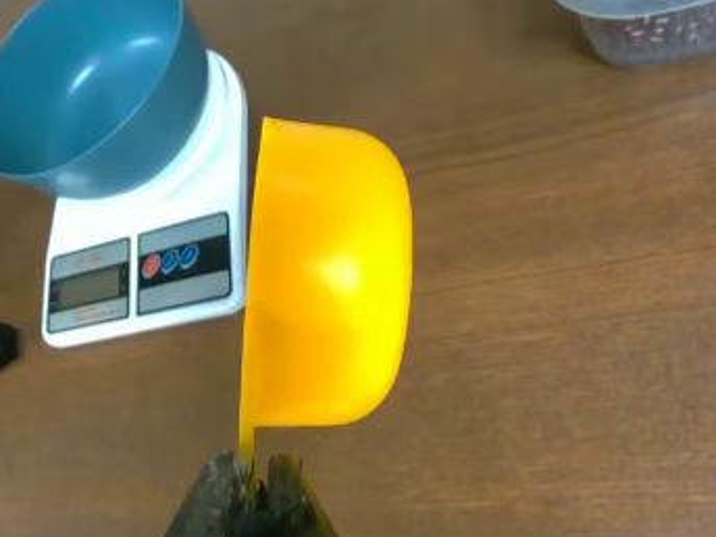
At what distance from the camera does the surface at <610, 229> appear? Answer: 35.1 cm
At what distance from the camera does the surface at <415, 182> appear? Answer: 40.0 cm
At what distance from the camera does the surface at <367, 471> appear? Answer: 34.1 cm
At what distance from the camera does the surface at <340, 13> appear? Answer: 47.9 cm
At what distance from the camera does the surface at <621, 373> appear? Answer: 32.3 cm
At what distance from the camera does the surface at <3, 78> appear? Answer: 43.3 cm
Now find how far the surface at <454, 107> is from the surface at <621, 373>. Answer: 17.9 cm
i need the depth for the surface at <454, 107> Answer: 41.2 cm
